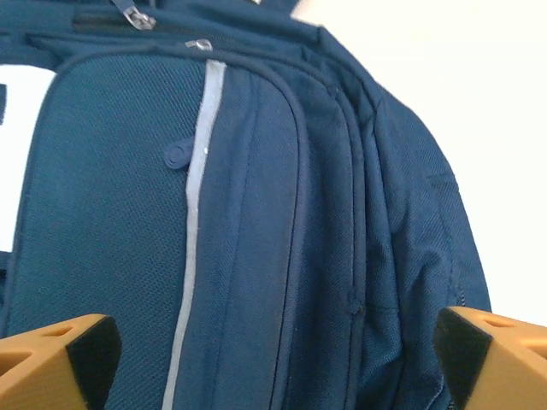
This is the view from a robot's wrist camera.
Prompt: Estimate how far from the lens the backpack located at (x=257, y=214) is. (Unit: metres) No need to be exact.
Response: 0.15 metres.

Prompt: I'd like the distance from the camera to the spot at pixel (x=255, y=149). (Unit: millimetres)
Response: 153 millimetres.

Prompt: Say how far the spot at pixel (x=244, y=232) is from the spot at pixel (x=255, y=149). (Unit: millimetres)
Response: 38 millimetres.

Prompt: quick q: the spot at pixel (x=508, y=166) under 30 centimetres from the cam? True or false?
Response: True.

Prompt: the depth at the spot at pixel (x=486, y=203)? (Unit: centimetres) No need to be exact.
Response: 19 centimetres.

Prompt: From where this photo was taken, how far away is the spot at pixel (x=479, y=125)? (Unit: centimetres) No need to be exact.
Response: 19 centimetres.

